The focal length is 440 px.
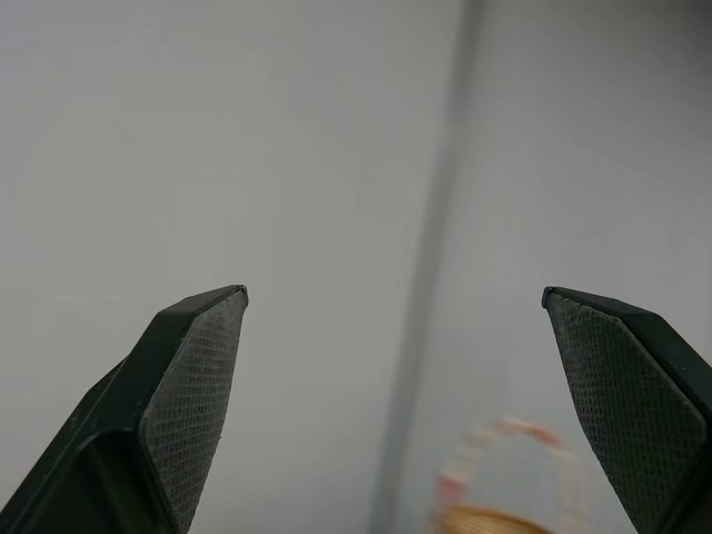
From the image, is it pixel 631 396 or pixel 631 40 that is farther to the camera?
pixel 631 40

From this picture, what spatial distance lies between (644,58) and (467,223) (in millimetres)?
482

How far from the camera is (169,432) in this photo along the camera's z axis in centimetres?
6.5

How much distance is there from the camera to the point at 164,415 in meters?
0.064

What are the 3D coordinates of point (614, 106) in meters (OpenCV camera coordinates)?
(0.494, -0.313, 0.829)

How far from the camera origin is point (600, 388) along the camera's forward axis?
0.269ft

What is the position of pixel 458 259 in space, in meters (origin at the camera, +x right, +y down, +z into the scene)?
(0.184, -0.018, 0.783)

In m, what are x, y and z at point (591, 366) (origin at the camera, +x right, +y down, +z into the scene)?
(0.046, 0.019, 0.086)

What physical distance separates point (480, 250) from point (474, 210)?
73mm

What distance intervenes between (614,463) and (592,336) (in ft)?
0.075

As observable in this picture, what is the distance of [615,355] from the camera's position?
0.077 m

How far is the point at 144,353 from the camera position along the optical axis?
0.222 feet

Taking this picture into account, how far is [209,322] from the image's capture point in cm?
8.1

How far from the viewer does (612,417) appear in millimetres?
78

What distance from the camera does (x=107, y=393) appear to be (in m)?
0.062

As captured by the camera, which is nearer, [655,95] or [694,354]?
[694,354]

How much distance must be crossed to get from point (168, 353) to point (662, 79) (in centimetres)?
107.0

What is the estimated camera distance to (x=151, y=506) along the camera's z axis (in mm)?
64

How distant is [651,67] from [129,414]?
3.505ft
